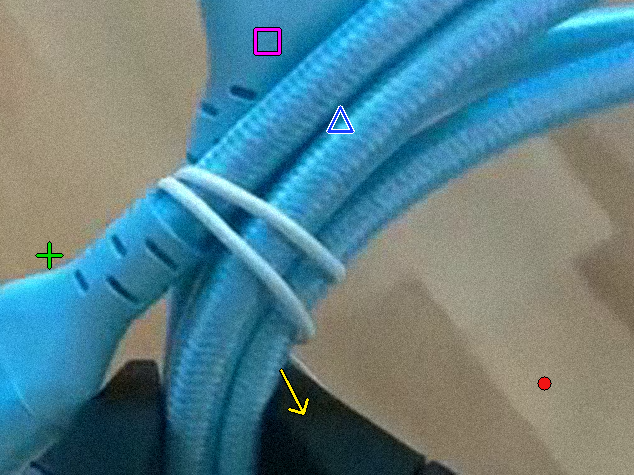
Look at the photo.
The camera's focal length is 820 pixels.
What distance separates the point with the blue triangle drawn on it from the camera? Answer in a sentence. It's roughly 95 mm from the lens.
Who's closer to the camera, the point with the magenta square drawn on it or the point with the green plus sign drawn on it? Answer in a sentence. It looks like the point with the magenta square drawn on it is nearer.
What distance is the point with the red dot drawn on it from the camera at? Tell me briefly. Maybe 206 mm.
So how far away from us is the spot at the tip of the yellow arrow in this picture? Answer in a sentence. The spot at the tip of the yellow arrow sits about 88 mm away.
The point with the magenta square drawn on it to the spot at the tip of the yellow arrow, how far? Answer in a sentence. My estimate is 42 mm.
